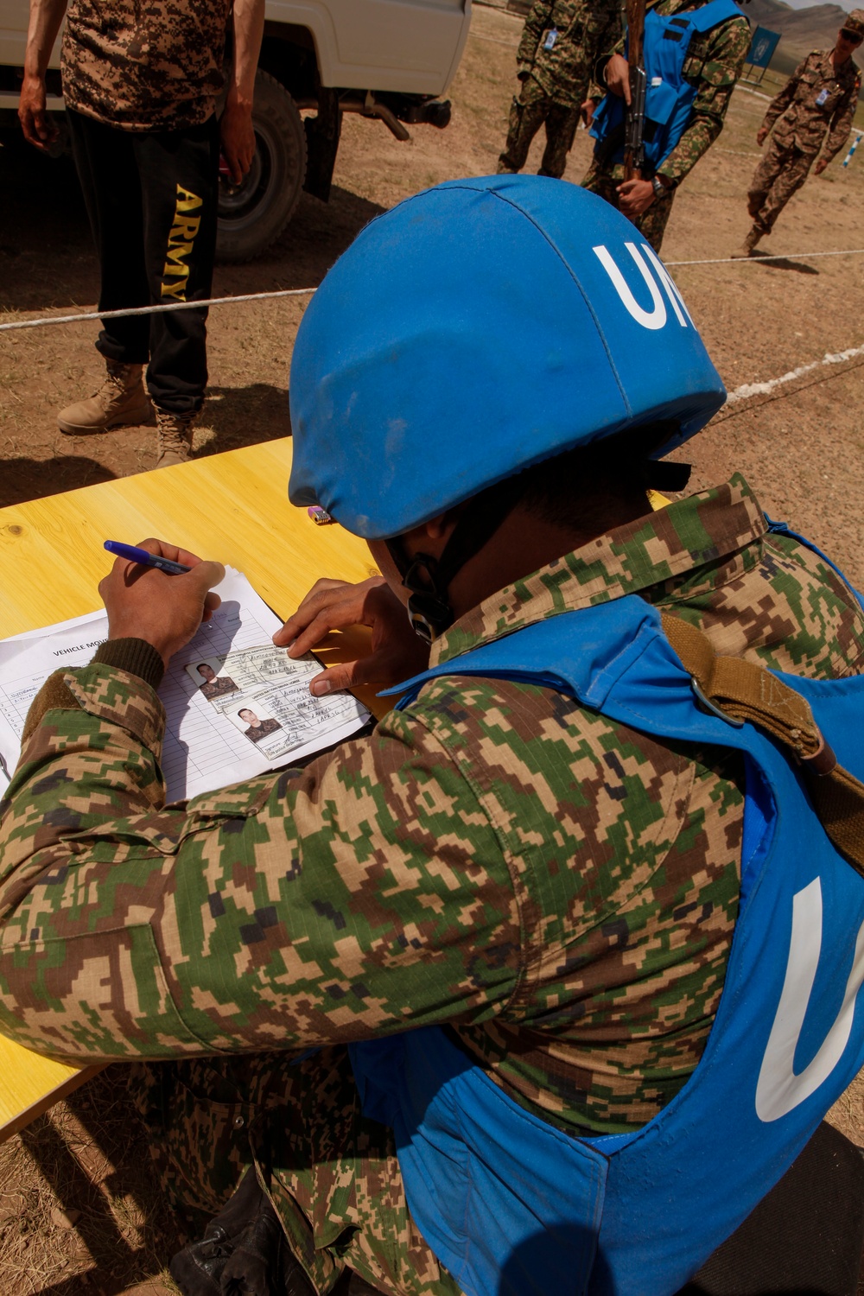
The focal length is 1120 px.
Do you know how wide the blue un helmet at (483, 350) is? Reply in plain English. Maybe 28.0 centimetres.
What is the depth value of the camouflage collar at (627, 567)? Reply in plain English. The camera is 73.8 centimetres from the camouflage collar at (627, 567).
